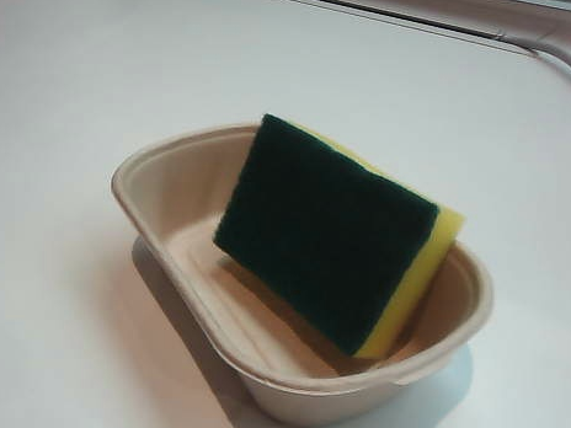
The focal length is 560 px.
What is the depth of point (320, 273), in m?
0.244
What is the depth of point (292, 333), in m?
0.262
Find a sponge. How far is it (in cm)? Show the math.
Position in the image: (337, 237)
Endpoints: (288, 301), (367, 164)
Span in the image = √((367 − 288)² + (301 − 164)²) = 158 px
Actual span ≈ 6.9 cm
Distance = focal length × actual span ÷ span in the image = 560 × 6.9 ÷ 158 = 24.5 cm
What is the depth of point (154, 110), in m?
0.448
